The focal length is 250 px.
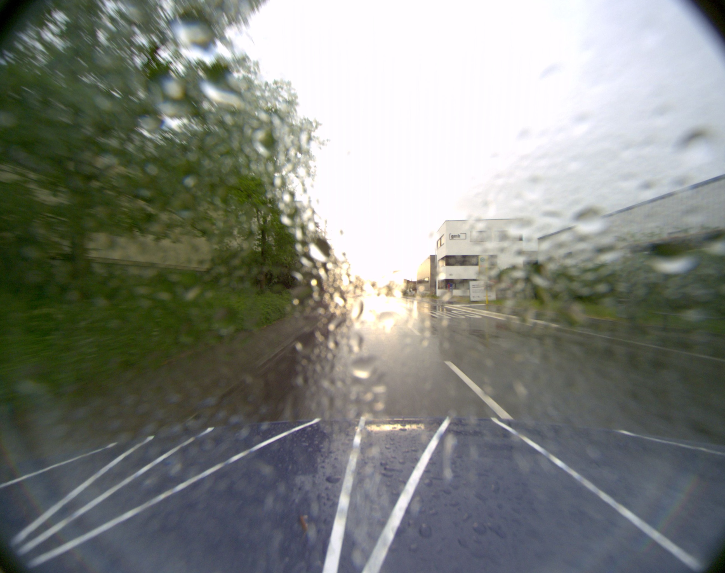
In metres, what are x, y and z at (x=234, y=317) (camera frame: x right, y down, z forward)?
(-4.13, 0.90, 8.13)

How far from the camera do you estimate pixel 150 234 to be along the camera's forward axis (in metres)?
5.01

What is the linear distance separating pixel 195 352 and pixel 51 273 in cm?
434

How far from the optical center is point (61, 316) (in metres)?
4.81

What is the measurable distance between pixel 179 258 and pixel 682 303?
2094 centimetres

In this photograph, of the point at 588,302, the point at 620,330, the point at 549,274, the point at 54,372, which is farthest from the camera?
the point at 549,274

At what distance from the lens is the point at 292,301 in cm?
1510

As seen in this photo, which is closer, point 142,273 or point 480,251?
point 142,273

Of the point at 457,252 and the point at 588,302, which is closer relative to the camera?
the point at 588,302

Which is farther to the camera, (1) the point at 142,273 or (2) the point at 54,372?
(1) the point at 142,273

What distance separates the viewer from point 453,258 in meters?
40.0

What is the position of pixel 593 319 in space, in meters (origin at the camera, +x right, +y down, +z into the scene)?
(9.39, 1.22, 10.39)

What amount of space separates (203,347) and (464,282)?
39.0 m

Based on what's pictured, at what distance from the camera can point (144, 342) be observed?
4.81 metres

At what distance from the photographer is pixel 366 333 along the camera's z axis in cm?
932

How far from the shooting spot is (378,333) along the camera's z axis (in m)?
9.36

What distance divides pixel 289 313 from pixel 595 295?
15868 millimetres

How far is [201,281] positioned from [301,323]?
4845 mm

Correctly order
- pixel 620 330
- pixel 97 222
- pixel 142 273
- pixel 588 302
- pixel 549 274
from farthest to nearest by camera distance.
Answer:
pixel 549 274 > pixel 588 302 > pixel 142 273 > pixel 620 330 > pixel 97 222

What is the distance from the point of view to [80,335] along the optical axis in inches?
153

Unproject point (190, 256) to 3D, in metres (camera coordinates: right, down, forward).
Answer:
(-8.94, -1.69, 13.10)

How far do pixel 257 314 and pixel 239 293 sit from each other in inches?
140

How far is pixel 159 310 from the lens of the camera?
6.08 metres
